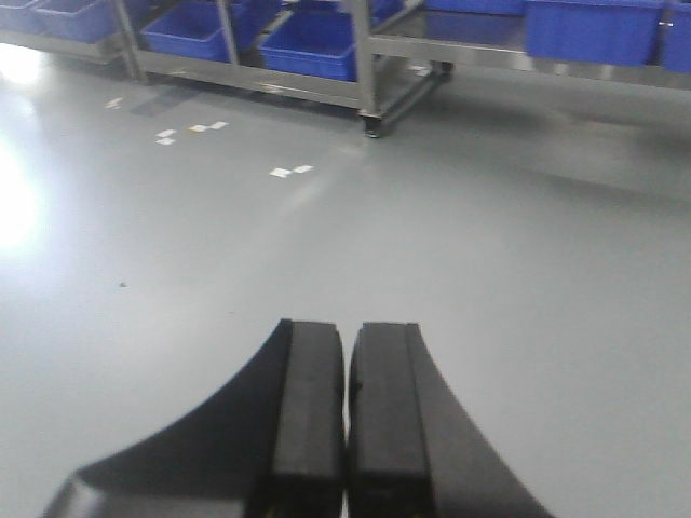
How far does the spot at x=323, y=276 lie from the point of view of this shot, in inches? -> It's 58.3 inches away.
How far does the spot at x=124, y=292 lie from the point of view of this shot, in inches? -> That's 58.7 inches.
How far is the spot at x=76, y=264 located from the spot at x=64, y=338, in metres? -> 0.307 metres or so.
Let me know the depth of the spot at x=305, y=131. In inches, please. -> About 88.1 inches from the camera.
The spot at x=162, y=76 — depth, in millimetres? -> Approximately 2850 millimetres.
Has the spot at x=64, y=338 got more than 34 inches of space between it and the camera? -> yep
